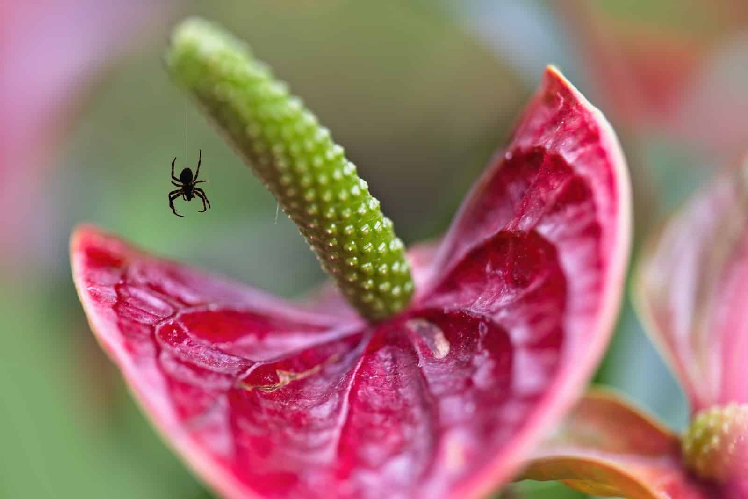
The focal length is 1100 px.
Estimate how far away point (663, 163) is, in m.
0.227
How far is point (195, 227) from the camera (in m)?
0.227
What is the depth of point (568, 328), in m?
0.103
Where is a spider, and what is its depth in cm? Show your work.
Location: (187, 186)
Edge pixels: (183, 216), (200, 149)
Size in the image = √((200 − 183)² + (216 − 149)²) = 69 px
Physical size ≈ 1.1 cm
Distance = focal length × physical size ÷ size in the image = 1100 × 1.1 ÷ 69 = 17.5 cm
